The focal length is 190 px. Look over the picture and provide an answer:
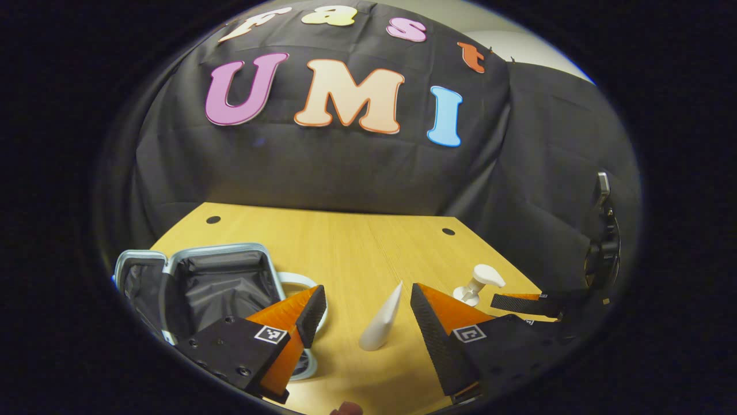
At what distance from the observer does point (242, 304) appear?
233 mm

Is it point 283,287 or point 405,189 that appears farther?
point 405,189

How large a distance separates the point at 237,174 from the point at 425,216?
0.800 metres

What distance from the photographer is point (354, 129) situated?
21.62 inches

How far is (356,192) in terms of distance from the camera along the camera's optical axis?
2.202ft

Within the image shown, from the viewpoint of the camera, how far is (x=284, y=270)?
351 mm

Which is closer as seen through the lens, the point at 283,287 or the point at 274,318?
the point at 274,318

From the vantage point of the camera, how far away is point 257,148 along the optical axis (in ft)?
1.655

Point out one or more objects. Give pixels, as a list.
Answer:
- white tube (382, 323)

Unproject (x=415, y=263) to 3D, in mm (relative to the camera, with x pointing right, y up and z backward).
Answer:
(125, -157, -461)

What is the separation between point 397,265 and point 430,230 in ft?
0.944

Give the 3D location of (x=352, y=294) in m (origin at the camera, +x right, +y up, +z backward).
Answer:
(-0.032, -0.183, -0.322)

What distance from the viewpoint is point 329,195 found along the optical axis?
0.657 meters

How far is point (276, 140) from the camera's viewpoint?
508mm

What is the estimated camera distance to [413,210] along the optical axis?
77.3cm

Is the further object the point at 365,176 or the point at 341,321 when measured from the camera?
the point at 365,176

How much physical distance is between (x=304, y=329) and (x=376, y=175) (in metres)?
0.619

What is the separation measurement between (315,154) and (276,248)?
35.8cm
